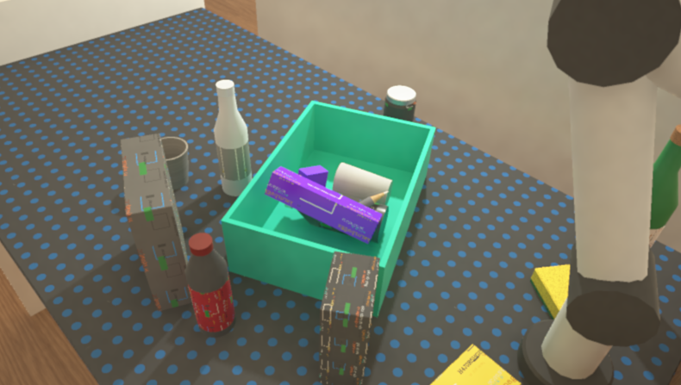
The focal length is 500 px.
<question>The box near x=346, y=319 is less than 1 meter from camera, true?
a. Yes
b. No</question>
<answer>a. Yes</answer>
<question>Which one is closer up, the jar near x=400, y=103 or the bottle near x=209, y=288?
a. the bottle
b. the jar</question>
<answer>a. the bottle</answer>
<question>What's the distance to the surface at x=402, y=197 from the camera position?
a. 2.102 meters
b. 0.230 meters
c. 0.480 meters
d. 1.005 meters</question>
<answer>d. 1.005 meters</answer>
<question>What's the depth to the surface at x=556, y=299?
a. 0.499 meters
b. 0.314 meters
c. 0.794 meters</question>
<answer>c. 0.794 meters</answer>
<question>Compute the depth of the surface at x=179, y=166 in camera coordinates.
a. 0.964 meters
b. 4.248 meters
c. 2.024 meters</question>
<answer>a. 0.964 meters</answer>
